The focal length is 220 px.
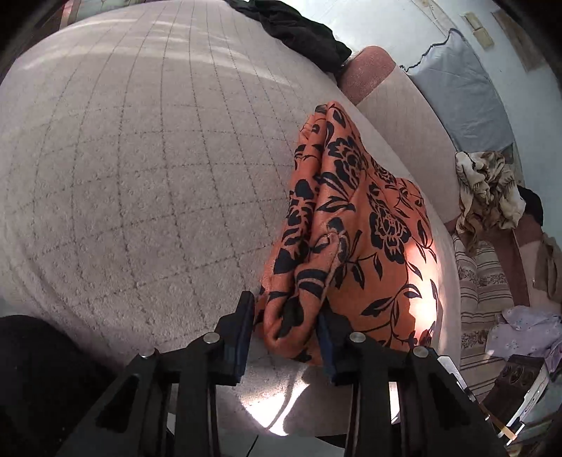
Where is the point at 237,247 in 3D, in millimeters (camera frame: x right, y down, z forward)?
(-30, 5, 149)

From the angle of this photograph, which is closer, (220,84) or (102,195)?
(102,195)

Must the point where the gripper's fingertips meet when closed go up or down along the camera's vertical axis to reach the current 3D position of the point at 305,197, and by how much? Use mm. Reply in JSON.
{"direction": "up", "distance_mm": 65}

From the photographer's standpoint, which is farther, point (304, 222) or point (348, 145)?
point (348, 145)

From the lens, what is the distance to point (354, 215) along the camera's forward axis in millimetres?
144

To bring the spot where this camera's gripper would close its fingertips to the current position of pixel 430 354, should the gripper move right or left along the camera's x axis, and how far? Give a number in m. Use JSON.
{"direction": "right", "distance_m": 0.058}

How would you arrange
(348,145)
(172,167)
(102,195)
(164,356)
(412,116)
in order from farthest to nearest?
(412,116) → (348,145) → (172,167) → (102,195) → (164,356)

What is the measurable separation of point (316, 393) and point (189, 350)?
14.0 cm

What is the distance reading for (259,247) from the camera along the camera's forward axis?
0.523 ft

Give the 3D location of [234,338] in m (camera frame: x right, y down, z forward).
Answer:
(-0.019, 0.039, 0.079)

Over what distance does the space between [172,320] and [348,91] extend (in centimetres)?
67.8

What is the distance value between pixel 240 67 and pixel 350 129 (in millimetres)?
193

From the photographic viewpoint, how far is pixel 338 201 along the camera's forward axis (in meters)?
0.144

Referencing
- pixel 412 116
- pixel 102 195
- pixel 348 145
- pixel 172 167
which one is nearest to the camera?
pixel 102 195

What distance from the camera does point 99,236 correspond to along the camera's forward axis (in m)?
0.094

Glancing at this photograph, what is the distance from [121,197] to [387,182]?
27.9cm

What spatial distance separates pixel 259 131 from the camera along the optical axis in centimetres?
20.6

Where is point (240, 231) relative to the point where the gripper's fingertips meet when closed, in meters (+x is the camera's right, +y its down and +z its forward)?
(-0.029, -0.042, 0.024)

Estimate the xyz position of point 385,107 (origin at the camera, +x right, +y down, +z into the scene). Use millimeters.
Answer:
(313, -398, 499)

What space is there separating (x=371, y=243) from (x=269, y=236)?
0.084 metres

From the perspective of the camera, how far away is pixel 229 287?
136 millimetres

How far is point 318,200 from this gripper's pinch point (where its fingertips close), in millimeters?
69

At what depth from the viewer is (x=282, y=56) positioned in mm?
331

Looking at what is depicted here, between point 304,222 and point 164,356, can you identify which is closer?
point 164,356

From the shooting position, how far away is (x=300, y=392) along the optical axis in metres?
0.144

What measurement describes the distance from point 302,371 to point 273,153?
203mm

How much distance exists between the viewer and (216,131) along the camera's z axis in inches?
6.74
